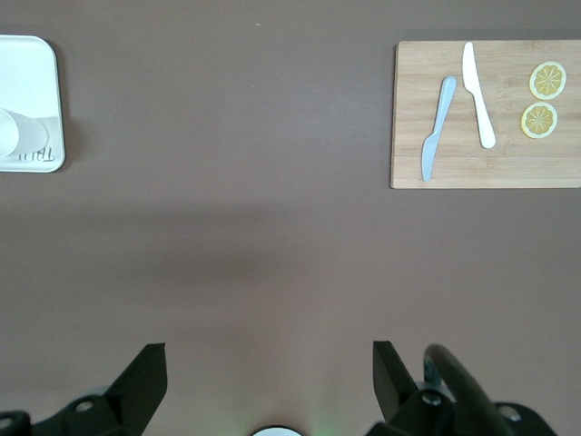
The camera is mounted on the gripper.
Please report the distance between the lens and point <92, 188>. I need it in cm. 61.8
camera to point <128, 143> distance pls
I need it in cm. 60.4
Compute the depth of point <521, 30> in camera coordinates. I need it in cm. 57.1
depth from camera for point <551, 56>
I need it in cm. 57.3
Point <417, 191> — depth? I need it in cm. 61.9
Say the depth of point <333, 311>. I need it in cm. 65.8
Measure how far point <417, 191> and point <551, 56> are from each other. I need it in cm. 30.4
